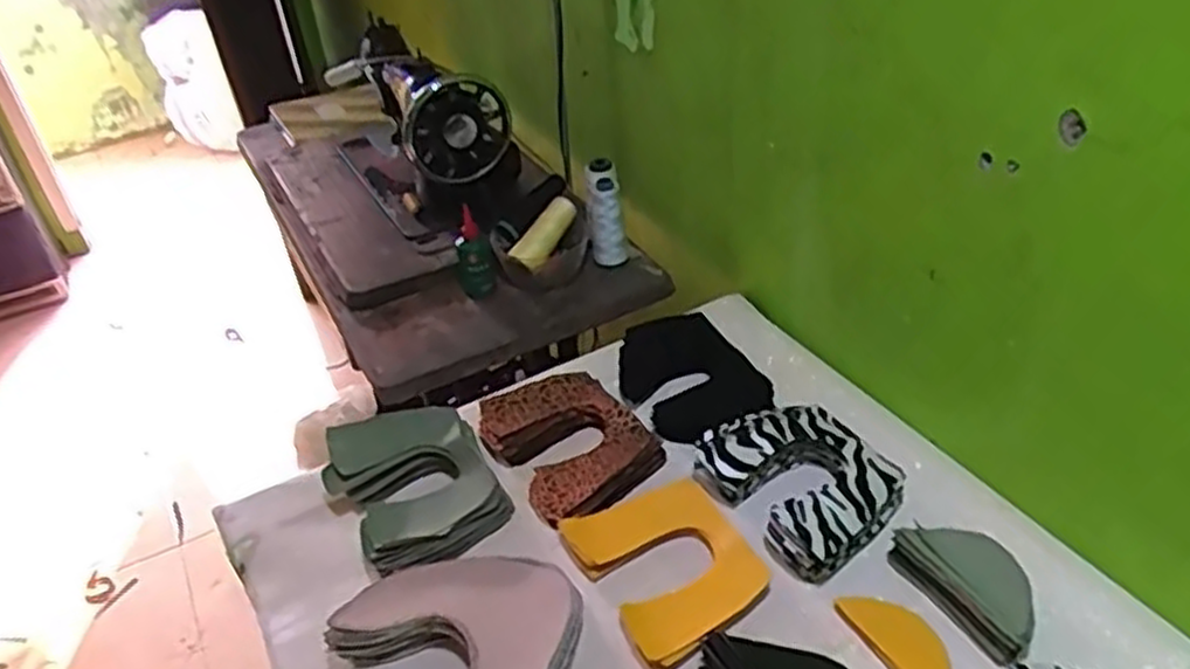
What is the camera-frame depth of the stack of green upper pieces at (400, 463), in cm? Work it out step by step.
Edge pixels: (375, 416), (453, 558)
True size across the line of sight ≈ 14.8 cm
Size in pixels = √((453 − 375)² + (558 − 416)²) = 162 px
Focal length ≈ 870 px
Depth = focal length × true size ÷ size in pixels = 870 × 14.8 ÷ 162 = 79.5 cm
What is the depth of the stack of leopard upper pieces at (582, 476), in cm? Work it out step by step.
Edge pixels: (519, 386), (612, 505)
True size across the line of sight ≈ 14.6 cm
Size in pixels = √((612 − 519)² + (505 − 386)²) = 151 px
Depth = focal length × true size ÷ size in pixels = 870 × 14.6 ÷ 151 = 84.1 cm
